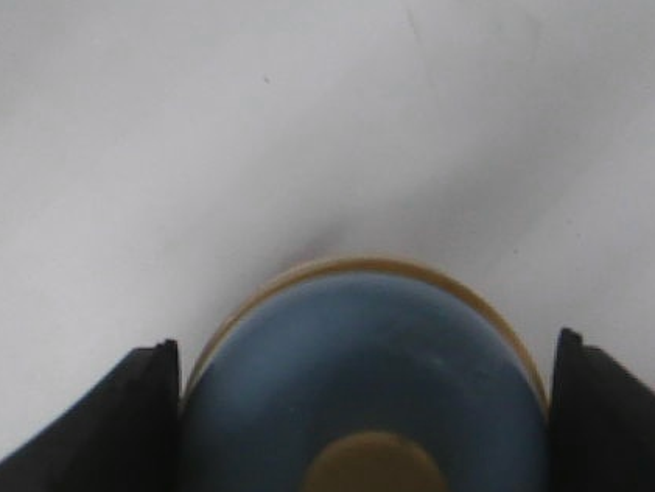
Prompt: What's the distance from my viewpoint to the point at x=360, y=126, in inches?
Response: 8.2 inches

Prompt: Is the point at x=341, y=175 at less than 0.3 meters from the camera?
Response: Yes

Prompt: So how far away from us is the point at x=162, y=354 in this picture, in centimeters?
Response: 11.4 centimeters

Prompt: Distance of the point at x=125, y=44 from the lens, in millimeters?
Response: 209 millimeters

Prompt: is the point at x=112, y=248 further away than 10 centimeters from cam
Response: Yes

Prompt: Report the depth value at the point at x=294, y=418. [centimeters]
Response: 10.0 centimeters

